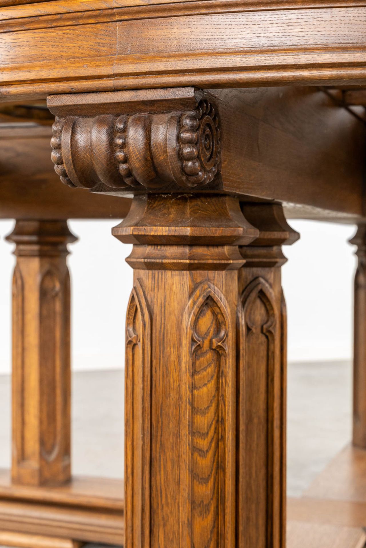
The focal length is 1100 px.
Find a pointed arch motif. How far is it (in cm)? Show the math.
Location: (50, 363)
Edge pixels: (49, 268), (50, 462)
Span in the image = √((50 − 49)² + (462 − 268)²) = 194 px
Real span ≈ 35.8 cm
Distance from the camera = focal length × real span ÷ span in the image = 1100 × 35.8 ÷ 194 = 203.0 cm
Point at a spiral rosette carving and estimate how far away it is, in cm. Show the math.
Location: (200, 144)
Edge pixels: (198, 184), (202, 100)
Span in the image = √((202 − 198)² + (184 − 100)²) = 84 px
Real span ≈ 9.3 cm
Distance from the camera = focal length × real span ÷ span in the image = 1100 × 9.3 ÷ 84 = 121.8 cm
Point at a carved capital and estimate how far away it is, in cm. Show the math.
Location: (139, 144)
Edge pixels: (51, 145), (219, 141)
Span in the image = √((219 − 51)² + (145 − 141)²) = 168 px
Real span ≈ 18.6 cm
Distance from the camera = focal length × real span ÷ span in the image = 1100 × 18.6 ÷ 168 = 121.8 cm
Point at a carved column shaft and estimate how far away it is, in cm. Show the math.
Location: (41, 354)
Edge pixels: (39, 483), (41, 222)
Span in the image = √((41 − 39)² + (483 − 222)²) = 261 px
Real span ≈ 47.9 cm
Distance from the camera = focal length × real span ÷ span in the image = 1100 × 47.9 ÷ 261 = 201.9 cm
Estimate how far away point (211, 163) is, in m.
1.231
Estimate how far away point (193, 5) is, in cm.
118.9
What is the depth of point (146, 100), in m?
1.208
